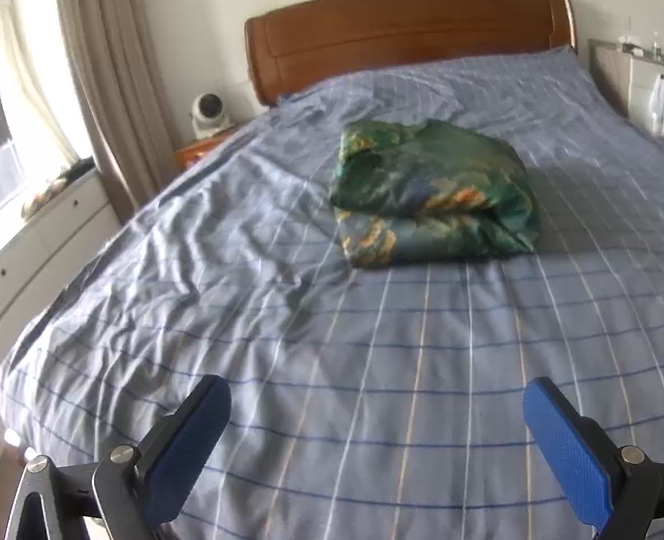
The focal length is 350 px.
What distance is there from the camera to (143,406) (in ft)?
1.08

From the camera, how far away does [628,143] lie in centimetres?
63.5

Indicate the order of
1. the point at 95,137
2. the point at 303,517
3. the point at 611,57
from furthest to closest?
the point at 95,137 → the point at 611,57 → the point at 303,517

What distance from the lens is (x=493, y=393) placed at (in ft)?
0.83

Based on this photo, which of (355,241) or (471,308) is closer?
(471,308)

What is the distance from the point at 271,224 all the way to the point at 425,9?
5.286 ft

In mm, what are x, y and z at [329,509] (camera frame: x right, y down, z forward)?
(-7, 172, 210)

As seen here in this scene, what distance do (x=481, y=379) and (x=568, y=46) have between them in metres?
2.02

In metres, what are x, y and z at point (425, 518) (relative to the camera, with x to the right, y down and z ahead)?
(0.058, 0.170, 0.189)

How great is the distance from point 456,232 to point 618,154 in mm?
610

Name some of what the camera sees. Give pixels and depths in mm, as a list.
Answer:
- wooden headboard (407, 34): 1491 mm
- blue checked cover (435, 358): 298 mm
- folded green patterned garment (435, 199): 371 mm

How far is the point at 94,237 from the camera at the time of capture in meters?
1.69

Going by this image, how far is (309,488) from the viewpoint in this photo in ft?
0.74

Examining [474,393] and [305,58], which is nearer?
[474,393]

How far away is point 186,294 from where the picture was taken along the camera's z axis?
47.8 cm

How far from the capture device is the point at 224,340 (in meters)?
0.38

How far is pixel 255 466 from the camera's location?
24.9 centimetres

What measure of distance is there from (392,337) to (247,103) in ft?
6.88
